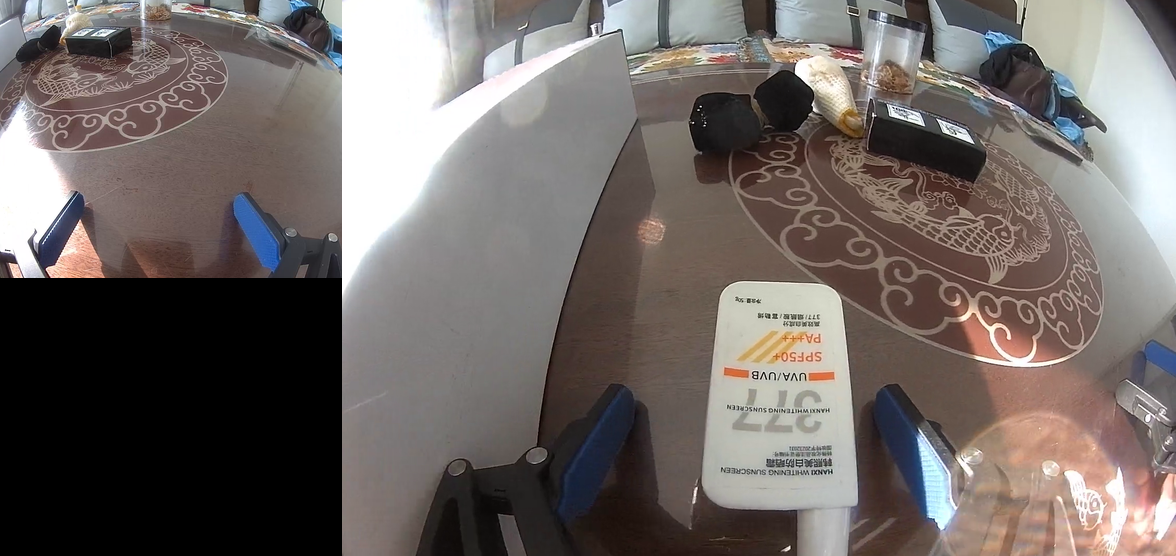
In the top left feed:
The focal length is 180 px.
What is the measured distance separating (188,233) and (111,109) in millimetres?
131

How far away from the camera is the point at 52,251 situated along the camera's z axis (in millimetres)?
57

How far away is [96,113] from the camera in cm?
16.1

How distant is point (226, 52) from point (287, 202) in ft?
0.81

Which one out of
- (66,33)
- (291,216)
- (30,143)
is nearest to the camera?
(291,216)

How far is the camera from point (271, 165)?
136 millimetres

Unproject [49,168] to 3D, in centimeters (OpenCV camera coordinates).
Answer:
(-10.0, 2.4, 12.1)

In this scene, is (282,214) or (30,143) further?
(30,143)

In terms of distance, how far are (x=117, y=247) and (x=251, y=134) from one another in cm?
14.6

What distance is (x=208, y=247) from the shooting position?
9.6 cm

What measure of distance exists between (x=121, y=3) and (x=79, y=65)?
1080 millimetres

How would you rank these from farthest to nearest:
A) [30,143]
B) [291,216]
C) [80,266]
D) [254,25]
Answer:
1. [254,25]
2. [30,143]
3. [291,216]
4. [80,266]

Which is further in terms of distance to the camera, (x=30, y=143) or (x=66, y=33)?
(x=66, y=33)

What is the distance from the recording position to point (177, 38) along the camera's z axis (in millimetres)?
294

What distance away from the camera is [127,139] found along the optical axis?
0.14 m

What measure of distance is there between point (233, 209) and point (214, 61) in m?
0.21

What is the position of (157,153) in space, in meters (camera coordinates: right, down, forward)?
(-0.010, 0.011, 0.138)

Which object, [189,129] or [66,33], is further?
[66,33]

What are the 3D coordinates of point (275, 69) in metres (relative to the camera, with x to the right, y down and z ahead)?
(0.181, -0.118, 0.252)

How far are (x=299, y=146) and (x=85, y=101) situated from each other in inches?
9.16

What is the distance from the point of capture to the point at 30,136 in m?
0.14

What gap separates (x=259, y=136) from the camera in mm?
156

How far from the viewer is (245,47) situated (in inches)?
11.68
